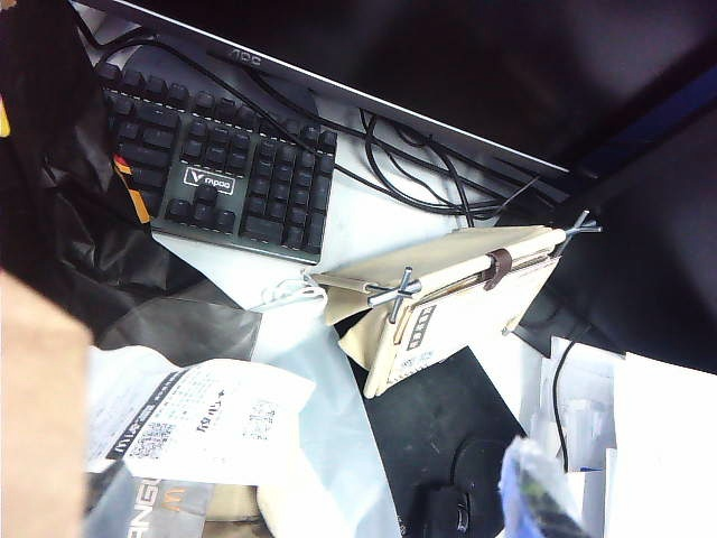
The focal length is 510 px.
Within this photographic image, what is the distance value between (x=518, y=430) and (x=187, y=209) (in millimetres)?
398

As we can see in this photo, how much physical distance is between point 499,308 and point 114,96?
0.395 m

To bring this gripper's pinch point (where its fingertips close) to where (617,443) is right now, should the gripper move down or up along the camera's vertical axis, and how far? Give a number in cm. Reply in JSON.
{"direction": "down", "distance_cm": 11.2}

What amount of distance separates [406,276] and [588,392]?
0.332 metres

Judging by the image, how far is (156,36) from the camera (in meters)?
0.497

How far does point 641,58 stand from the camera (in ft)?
1.195

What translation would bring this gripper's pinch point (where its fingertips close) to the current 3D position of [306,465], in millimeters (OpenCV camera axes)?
(-42, 135, 348)

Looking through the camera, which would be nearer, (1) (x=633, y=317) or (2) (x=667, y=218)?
(2) (x=667, y=218)

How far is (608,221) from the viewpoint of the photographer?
471 millimetres

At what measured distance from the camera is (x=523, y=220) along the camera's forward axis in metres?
0.617

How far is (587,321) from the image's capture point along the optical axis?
1.957ft

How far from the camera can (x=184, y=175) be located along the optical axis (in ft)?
1.484

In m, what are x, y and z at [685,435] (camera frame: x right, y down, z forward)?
(0.285, 0.150, 0.455)

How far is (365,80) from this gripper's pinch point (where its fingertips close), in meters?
0.363

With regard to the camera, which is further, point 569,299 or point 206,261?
point 569,299

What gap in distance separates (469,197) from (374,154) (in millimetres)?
129

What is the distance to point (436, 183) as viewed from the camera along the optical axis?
0.605m

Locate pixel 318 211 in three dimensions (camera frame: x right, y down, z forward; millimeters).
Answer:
(-44, -53, 486)

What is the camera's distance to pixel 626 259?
495mm

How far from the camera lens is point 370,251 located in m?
0.542

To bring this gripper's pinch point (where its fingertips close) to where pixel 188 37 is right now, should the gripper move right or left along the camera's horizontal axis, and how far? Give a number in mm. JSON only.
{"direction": "left", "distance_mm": 124}

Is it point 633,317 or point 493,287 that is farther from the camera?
point 633,317

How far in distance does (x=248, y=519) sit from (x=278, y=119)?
35.6cm

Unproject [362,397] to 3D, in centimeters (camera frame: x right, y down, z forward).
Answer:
(-0.2, 12.4, 48.4)

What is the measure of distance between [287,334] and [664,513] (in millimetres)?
356
